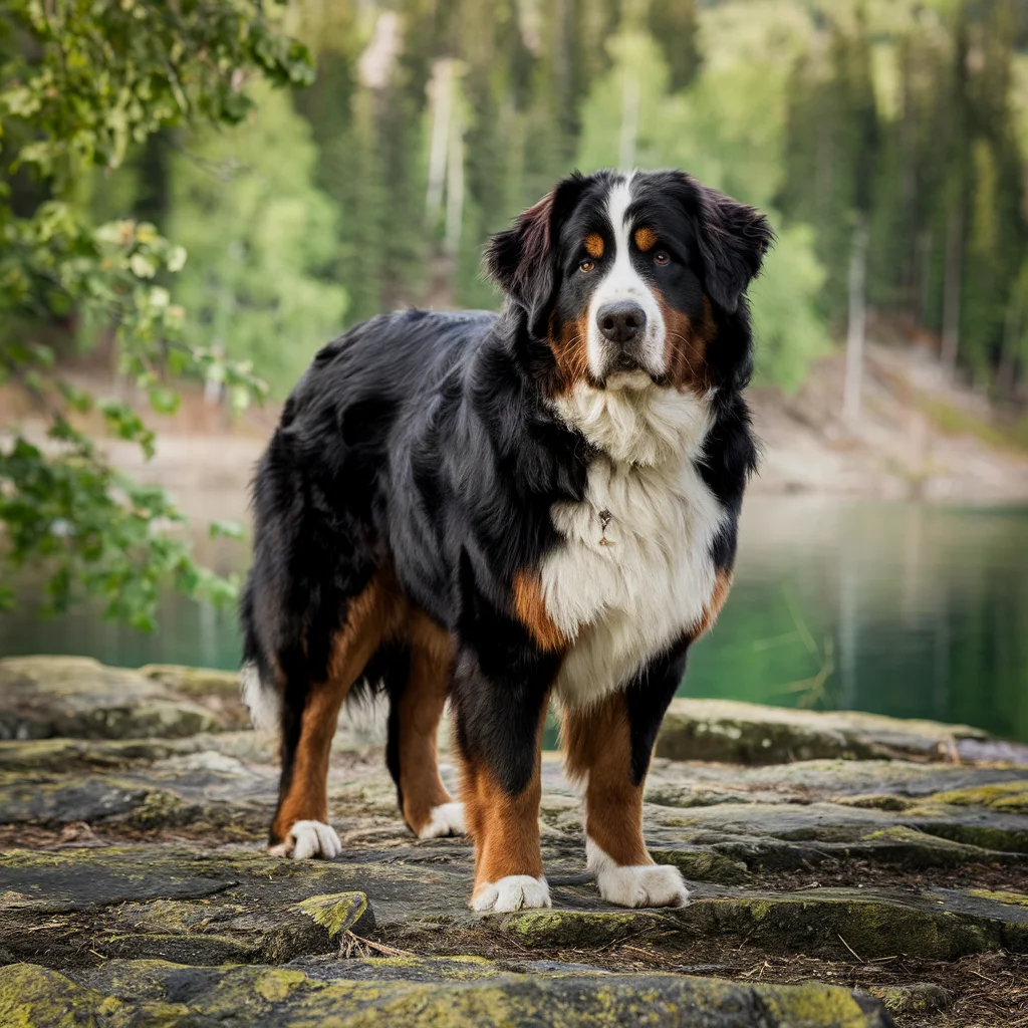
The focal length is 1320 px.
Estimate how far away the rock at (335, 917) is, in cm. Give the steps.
Endpoints: (298, 909), (369, 901)
Real size ≈ 15.6 cm
Apparent size = sqrt((369 - 298)^2 + (909 - 901)^2) = 71 px
Distance = focal length * real size / apparent size = 1320 * 15.6 / 71 = 290.0 cm
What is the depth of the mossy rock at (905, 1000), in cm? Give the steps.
Endpoints: (877, 998), (949, 993)
Real size ≈ 14.8 cm
Apparent size = sqrt((949 - 877)^2 + (998 - 993)^2) = 72 px
Distance = focal length * real size / apparent size = 1320 * 14.8 / 72 = 271.3 cm
